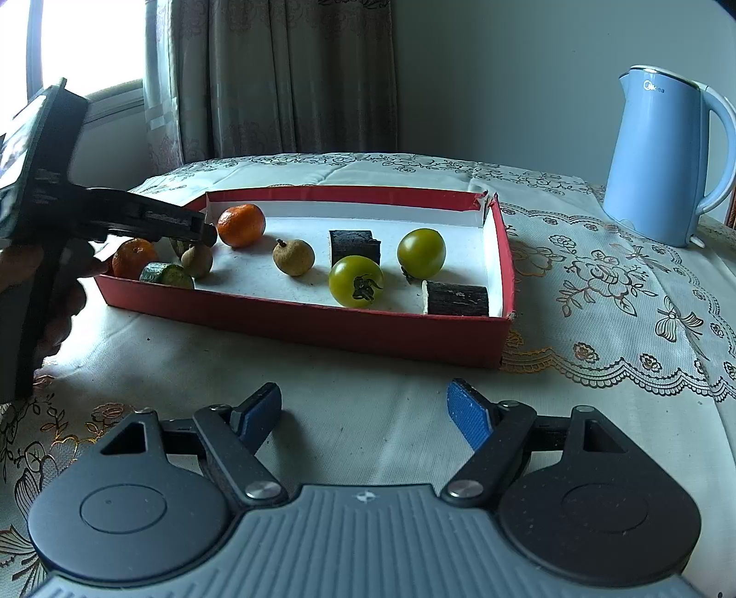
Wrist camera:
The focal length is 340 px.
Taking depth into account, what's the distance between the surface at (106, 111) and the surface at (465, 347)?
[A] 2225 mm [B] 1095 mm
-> [B] 1095 mm
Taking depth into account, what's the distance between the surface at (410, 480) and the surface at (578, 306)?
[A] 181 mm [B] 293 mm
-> [A] 181 mm
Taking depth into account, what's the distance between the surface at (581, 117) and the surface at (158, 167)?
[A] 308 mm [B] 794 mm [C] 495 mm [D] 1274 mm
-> [D] 1274 mm
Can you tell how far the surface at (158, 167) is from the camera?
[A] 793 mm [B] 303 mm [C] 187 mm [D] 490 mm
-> [A] 793 mm
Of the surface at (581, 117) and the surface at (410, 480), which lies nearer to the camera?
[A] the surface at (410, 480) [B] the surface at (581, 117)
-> [A] the surface at (410, 480)
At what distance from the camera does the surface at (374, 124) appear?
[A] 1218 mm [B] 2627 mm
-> [A] 1218 mm
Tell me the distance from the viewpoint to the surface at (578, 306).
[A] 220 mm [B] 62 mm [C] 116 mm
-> [A] 220 mm
